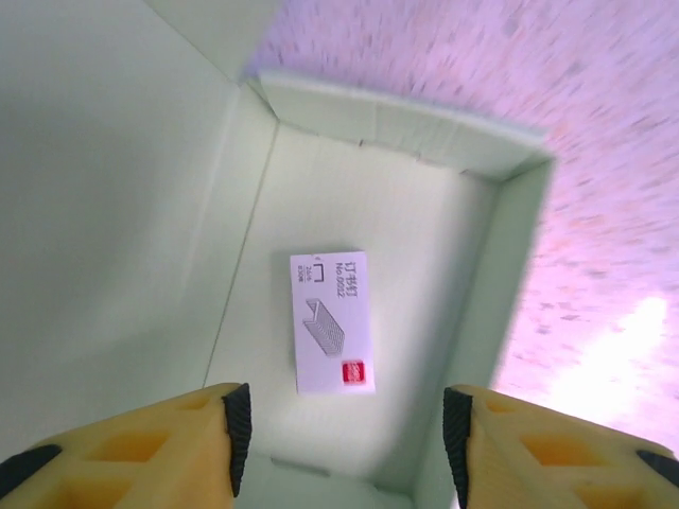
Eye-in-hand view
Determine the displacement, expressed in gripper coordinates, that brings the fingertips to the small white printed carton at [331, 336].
Left 0.2in; down 1.1in; forward 2.4in
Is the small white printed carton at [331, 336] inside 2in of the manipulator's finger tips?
No
